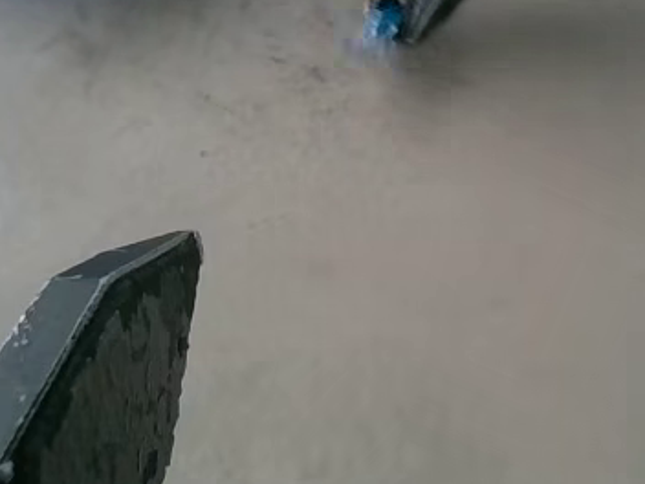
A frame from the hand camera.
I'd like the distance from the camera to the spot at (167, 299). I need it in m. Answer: 0.092 meters
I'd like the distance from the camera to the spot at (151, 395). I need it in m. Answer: 0.085 meters
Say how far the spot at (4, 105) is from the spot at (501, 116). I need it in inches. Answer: 6.2 inches
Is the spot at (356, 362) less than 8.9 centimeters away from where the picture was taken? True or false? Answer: false
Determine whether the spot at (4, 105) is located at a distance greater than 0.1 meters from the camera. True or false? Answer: true
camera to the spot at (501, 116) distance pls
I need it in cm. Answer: 24.2 centimeters
